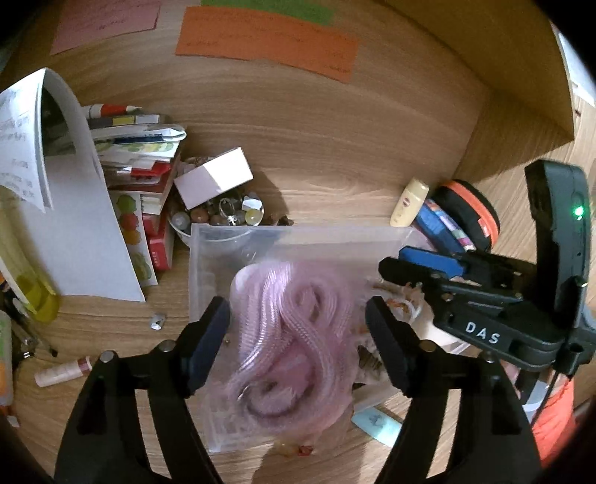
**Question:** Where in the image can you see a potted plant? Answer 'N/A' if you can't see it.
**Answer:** N/A

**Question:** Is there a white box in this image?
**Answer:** yes

